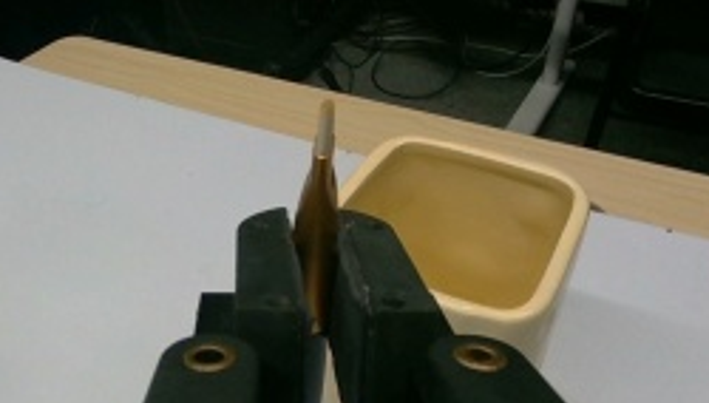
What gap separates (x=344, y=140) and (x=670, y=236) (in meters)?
0.230

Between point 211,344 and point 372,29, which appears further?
point 372,29

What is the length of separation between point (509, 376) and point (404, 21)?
7.048 feet

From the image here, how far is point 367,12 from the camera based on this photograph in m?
2.059

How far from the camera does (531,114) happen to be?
5.308ft

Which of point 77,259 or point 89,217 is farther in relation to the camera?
point 89,217

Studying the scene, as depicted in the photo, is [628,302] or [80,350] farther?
[628,302]

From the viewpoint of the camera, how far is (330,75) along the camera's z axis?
1.822 metres

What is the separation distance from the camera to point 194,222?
1.270ft

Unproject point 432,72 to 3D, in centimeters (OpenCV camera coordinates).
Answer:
(21.7, -37.3, 186.2)

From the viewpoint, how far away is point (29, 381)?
29.1 cm

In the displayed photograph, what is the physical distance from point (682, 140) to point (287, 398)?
175.2 cm

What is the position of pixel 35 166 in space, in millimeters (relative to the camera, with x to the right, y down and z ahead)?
(-239, -27, 434)

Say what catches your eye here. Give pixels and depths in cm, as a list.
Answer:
- stick (316, 217): 10.4 cm

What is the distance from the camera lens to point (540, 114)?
162.0 cm

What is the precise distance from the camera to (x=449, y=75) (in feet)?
6.071

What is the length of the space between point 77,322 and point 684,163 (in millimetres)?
1541

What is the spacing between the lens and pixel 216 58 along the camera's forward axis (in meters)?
1.778
